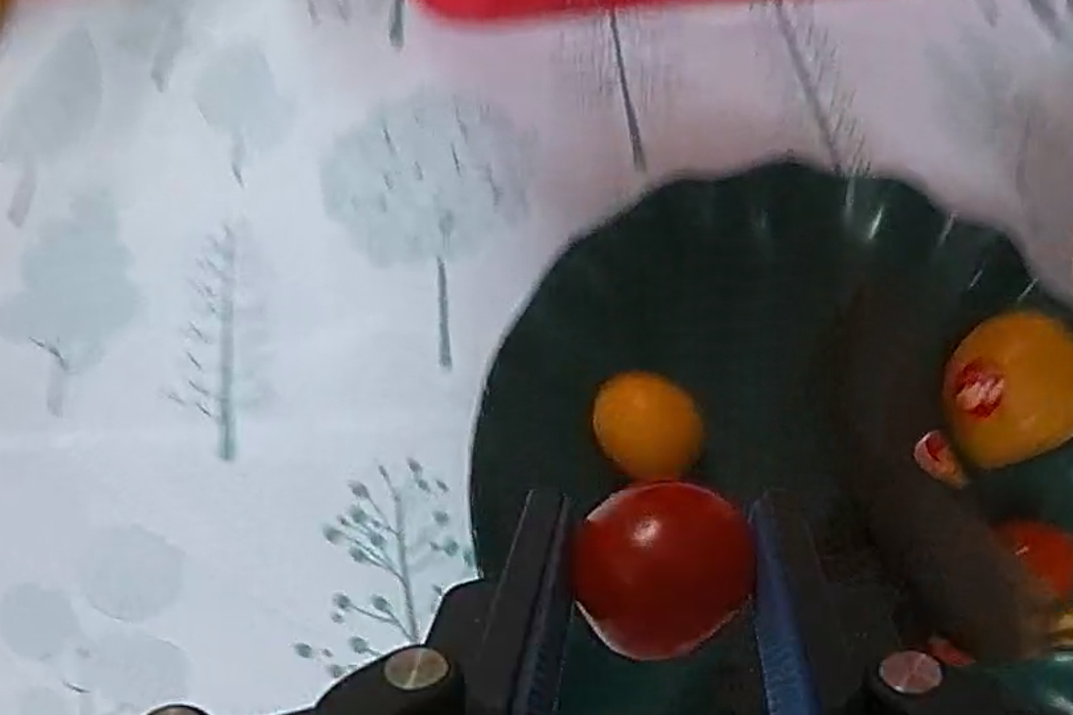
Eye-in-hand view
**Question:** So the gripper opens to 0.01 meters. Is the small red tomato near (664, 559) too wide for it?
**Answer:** Yes

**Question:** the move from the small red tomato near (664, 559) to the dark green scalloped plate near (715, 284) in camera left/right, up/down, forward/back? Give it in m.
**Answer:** 0.022 meters to the right; 0.045 meters up; 0.185 meters forward

